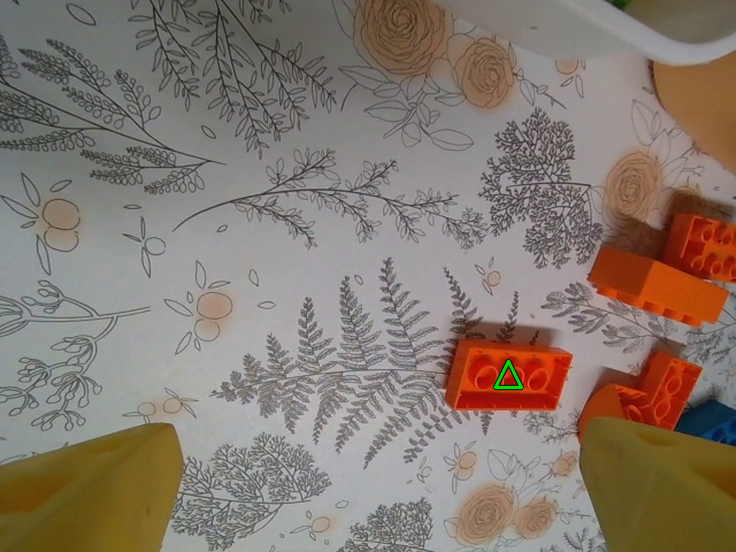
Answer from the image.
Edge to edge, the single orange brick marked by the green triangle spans 3.3 cm.
